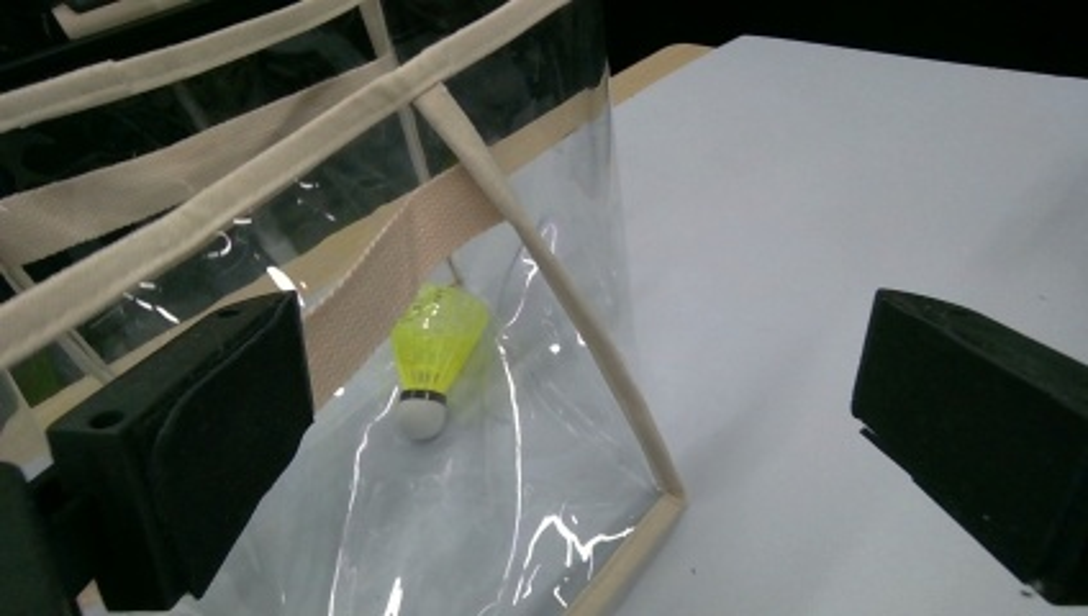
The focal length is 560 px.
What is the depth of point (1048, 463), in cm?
6.3
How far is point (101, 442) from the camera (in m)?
0.055
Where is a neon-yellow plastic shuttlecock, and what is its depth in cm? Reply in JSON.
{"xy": [429, 360], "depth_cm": 32.0}
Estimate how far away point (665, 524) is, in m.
0.252
